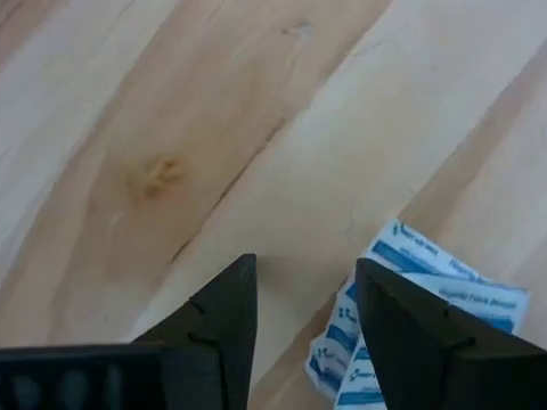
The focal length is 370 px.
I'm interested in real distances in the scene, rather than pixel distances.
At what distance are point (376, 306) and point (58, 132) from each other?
0.311 feet

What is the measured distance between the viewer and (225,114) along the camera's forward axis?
4.09 inches

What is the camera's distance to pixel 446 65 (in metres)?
0.108

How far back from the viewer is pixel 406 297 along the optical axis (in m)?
0.078

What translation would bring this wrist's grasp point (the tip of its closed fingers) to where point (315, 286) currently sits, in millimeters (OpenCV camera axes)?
(2, 6, 9)

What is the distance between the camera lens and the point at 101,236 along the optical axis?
10.7cm

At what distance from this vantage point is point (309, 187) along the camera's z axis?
11.1 centimetres

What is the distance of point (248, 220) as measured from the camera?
0.365 ft

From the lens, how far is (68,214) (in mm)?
105

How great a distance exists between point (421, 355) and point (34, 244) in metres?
0.104

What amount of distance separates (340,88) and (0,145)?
0.094 metres

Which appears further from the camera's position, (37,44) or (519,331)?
(519,331)

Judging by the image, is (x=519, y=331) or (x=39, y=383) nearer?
(x=39, y=383)

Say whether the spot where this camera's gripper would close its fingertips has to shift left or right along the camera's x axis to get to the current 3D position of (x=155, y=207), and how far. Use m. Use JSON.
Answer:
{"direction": "left", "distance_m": 0.046}

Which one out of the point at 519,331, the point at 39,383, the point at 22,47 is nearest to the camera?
the point at 39,383

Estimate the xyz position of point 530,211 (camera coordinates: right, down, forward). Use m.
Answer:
(0.086, 0.002, 0.121)

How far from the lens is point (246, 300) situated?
8.1 centimetres

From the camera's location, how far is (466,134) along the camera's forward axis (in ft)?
0.372

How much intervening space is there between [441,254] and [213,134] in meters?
0.081

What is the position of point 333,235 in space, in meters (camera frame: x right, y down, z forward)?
(0.019, 0.009, 0.115)

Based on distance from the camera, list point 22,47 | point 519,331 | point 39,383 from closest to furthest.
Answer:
point 39,383 → point 22,47 → point 519,331

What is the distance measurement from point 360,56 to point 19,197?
0.103 meters

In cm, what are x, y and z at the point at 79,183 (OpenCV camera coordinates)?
(-5.4, -0.6, 10.3)

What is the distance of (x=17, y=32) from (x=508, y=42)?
0.447 ft

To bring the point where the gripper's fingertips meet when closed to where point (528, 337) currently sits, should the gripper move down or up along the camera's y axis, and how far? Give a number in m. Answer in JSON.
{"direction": "down", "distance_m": 0.029}

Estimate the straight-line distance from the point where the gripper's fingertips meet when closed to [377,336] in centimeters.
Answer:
2.8
